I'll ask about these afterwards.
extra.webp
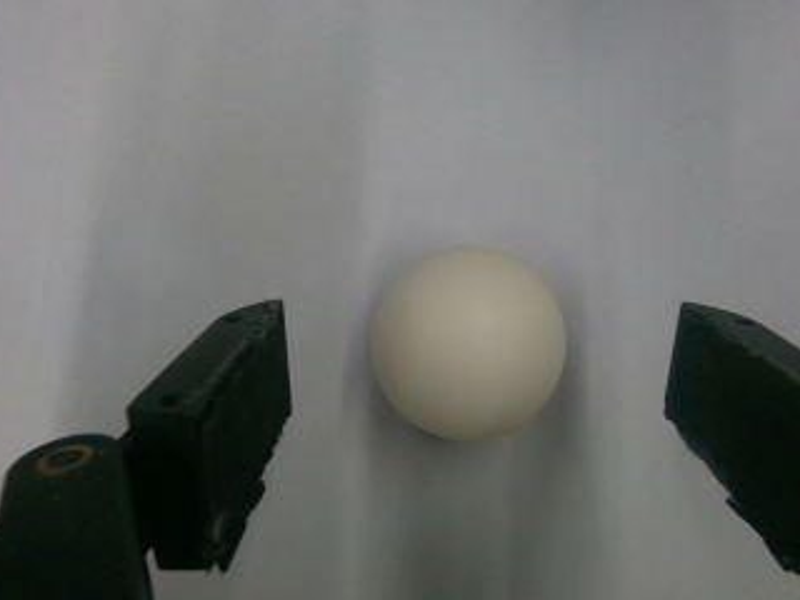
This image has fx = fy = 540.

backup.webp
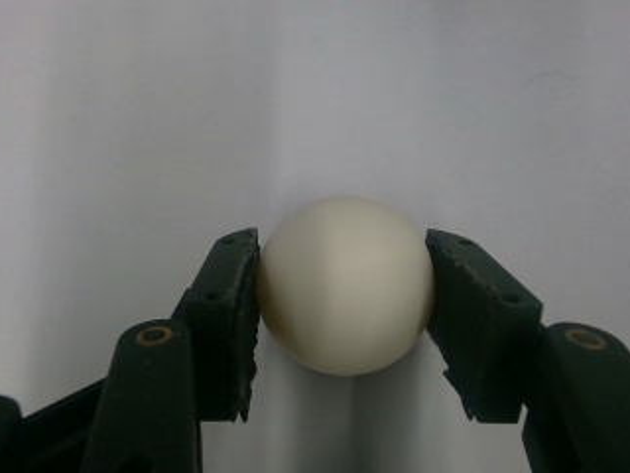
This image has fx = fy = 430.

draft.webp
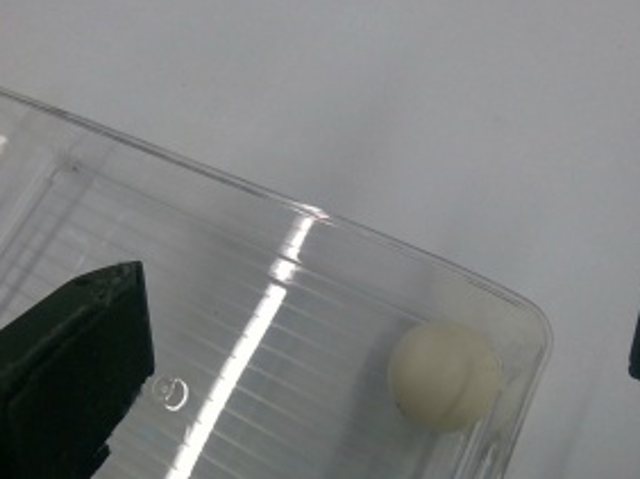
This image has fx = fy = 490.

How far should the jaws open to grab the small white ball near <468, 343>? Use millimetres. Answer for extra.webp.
Somewhere near 40 mm.
